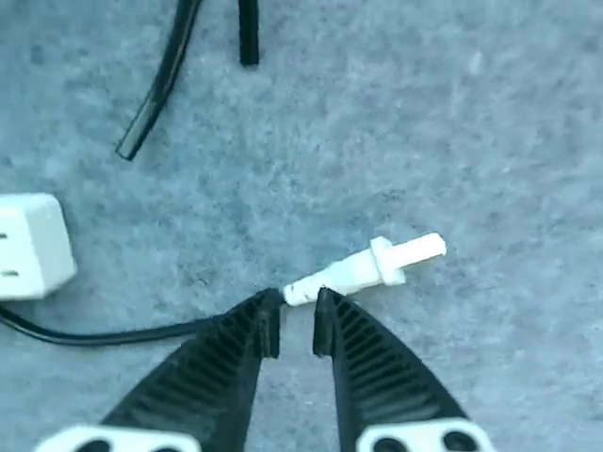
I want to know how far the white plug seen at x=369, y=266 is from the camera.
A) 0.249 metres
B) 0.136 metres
B
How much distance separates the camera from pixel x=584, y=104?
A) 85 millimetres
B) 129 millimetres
B
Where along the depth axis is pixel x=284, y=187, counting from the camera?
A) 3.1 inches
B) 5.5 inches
B
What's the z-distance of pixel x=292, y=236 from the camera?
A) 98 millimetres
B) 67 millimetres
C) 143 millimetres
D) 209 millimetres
C
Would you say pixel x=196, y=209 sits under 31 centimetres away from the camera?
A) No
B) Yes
B
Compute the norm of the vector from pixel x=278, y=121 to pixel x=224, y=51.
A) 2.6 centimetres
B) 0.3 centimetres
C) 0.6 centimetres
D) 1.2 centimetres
A
